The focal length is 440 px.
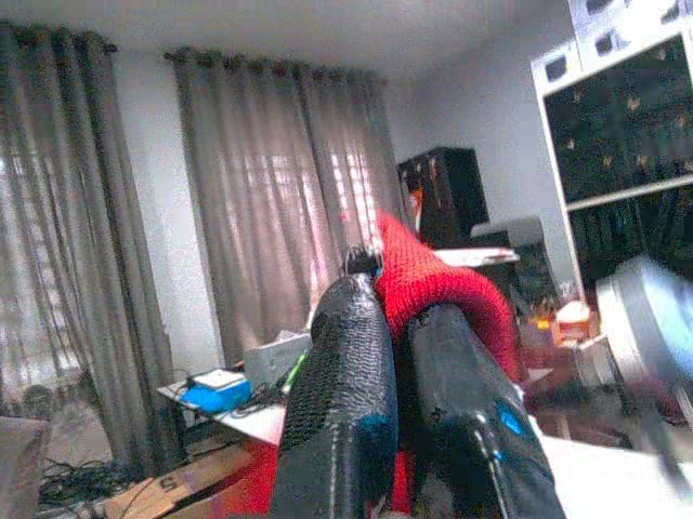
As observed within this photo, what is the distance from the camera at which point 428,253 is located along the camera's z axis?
8.9 centimetres

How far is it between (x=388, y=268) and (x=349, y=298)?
1.3 cm

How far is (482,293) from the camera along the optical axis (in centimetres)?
8.0

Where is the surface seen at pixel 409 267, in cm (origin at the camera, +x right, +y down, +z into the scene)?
(1.2, 0.1, 8.3)

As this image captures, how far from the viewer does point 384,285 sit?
0.082m

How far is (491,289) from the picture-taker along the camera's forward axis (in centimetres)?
8.2

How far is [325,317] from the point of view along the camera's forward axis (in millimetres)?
77

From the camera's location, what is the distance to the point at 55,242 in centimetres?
171.3

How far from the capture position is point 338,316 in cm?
7.4

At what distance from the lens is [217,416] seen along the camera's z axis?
1240 millimetres

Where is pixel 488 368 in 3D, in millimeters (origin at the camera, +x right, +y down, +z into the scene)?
(21, 16, 65)

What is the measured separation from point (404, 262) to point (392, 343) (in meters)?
0.017

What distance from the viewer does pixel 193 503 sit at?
3.547ft

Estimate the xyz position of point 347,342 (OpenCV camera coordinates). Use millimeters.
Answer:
(0, 12, 68)
